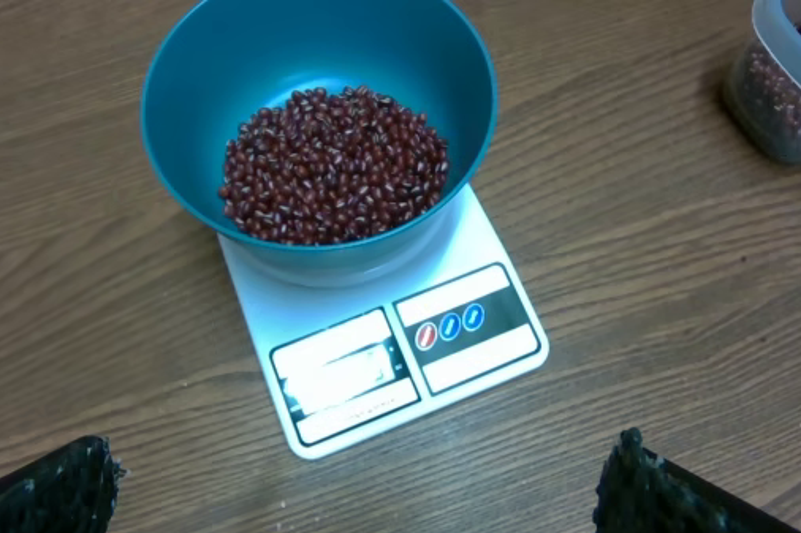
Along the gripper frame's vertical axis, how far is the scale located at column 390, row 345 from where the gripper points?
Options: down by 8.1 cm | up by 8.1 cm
down by 8.1 cm
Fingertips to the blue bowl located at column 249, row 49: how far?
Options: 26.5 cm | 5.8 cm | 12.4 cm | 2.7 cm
26.5 cm
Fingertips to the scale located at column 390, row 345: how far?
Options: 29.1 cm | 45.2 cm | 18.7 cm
18.7 cm
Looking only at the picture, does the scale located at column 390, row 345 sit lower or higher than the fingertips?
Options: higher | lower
higher
